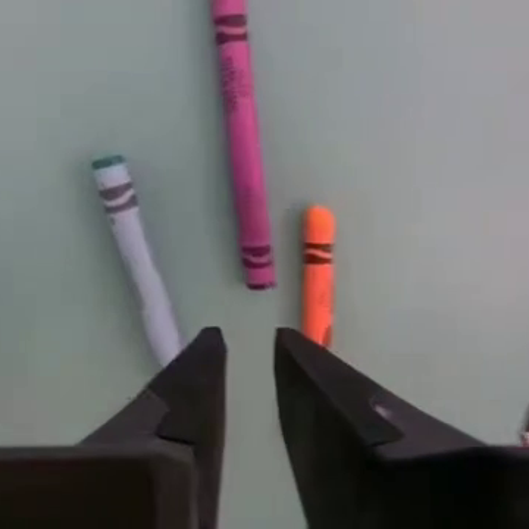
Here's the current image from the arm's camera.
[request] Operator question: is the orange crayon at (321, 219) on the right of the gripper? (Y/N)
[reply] Y
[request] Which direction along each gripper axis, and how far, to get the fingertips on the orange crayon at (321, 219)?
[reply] right by 2.1 centimeters, up by 2.4 centimeters and forward by 3.0 centimeters
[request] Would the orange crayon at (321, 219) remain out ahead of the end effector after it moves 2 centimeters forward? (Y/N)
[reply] Y
